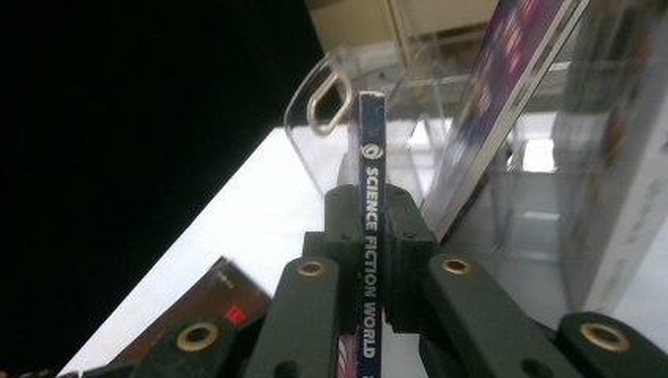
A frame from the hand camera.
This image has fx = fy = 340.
Based on this photo, what's the distance between point (177,66) and the magazine at pixel (371,196), in metres? Leave out the unit.
1.414
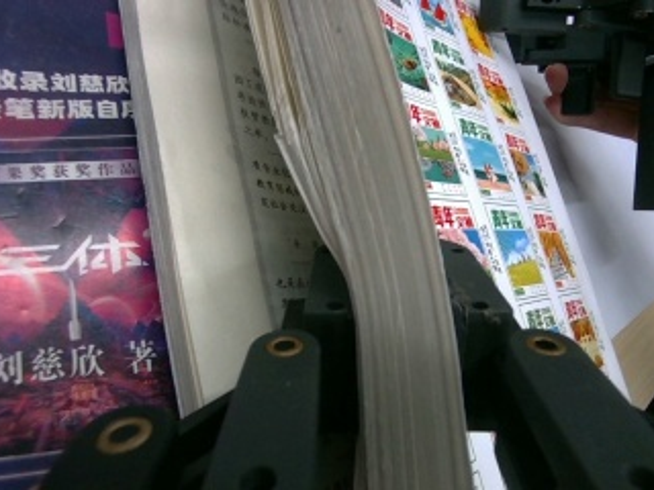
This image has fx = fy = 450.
Based on this photo, what's the distance between point (567,164) and the dark purple book at pixel (45,254), in metres? Leave out the unit.
0.285
